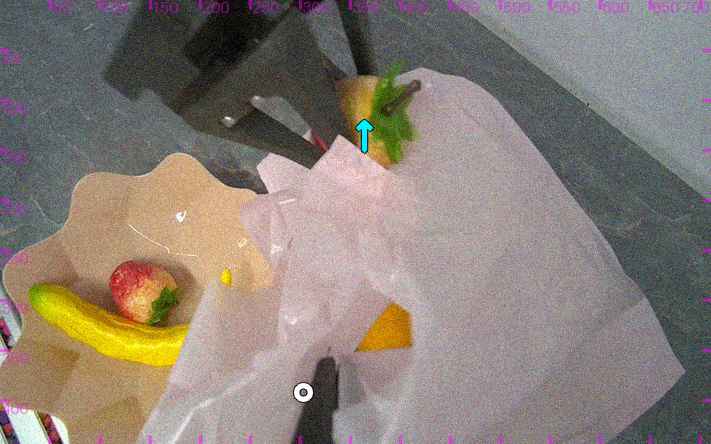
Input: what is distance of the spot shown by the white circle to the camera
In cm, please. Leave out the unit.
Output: 8.1
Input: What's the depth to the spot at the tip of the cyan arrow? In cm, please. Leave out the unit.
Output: 12.4
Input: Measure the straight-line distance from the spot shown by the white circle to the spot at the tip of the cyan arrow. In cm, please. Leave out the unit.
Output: 8.7
